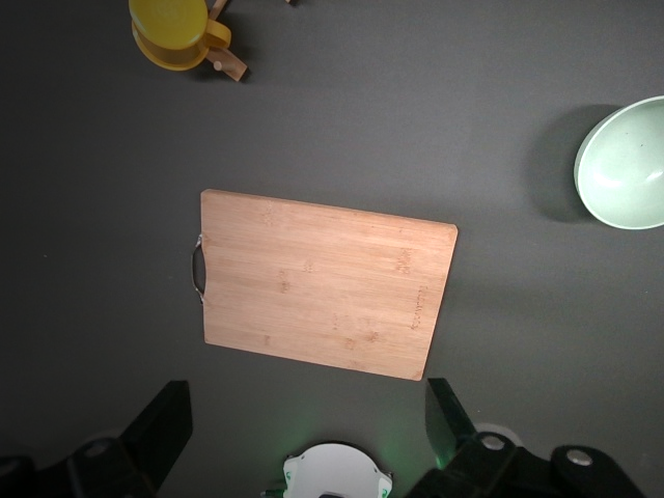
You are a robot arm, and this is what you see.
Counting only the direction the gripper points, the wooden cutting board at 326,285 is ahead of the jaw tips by 384 mm.
